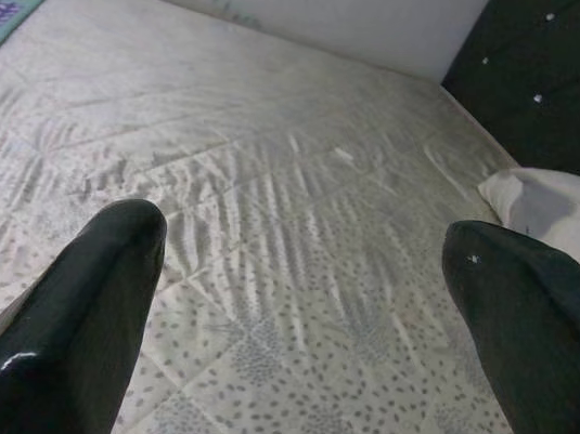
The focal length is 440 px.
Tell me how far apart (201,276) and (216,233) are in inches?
3.23

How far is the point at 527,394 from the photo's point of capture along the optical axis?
0.07 meters

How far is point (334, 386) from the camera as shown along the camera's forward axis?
0.47 metres

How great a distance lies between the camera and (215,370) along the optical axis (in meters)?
0.44

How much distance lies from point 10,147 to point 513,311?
652 mm

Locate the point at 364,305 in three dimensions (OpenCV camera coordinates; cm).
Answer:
(9.8, 11.6, 58.3)

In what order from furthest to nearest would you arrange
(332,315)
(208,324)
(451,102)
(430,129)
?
1. (451,102)
2. (430,129)
3. (332,315)
4. (208,324)

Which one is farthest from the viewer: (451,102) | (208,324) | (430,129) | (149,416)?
(451,102)

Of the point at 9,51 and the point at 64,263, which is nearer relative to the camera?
the point at 64,263

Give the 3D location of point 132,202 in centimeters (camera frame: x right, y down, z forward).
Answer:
(-3.4, -0.3, 9.4)

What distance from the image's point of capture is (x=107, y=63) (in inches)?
33.00

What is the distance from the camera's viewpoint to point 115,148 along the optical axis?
0.65 meters

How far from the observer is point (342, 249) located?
65.7cm

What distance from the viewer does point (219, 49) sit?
1095 mm

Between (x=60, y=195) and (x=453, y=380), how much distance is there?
533mm

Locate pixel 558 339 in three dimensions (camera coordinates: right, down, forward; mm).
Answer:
(40, 18, 67)

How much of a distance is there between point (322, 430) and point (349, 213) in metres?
0.38

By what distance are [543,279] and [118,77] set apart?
869 millimetres

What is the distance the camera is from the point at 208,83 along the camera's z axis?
0.92 meters

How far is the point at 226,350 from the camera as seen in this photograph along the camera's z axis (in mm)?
461

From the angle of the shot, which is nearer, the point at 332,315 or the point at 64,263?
the point at 64,263

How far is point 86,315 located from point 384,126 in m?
1.08

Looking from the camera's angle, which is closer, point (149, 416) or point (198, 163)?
point (149, 416)
